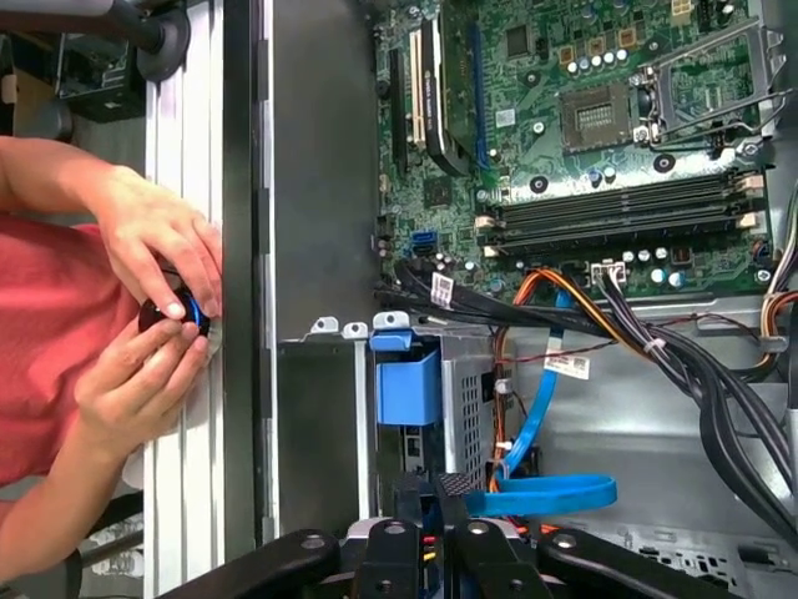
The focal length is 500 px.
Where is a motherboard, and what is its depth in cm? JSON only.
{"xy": [582, 137], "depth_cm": 32.0}
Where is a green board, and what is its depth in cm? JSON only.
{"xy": [533, 86], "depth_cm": 33.8}
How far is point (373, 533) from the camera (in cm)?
11.1
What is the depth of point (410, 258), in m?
0.34
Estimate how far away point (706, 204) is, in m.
0.28
